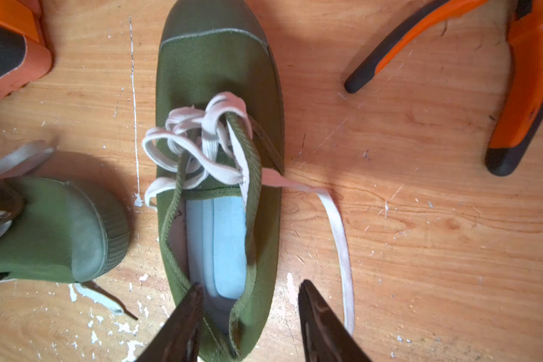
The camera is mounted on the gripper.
The gap between the jaw tips and the olive-green canvas shoe at (48, 229) is about 21 centimeters.
The fingertips would draw even with the grey-blue insole after a forward move of 8 centimeters.
Relative to the gripper, the grey-blue insole is on the left.
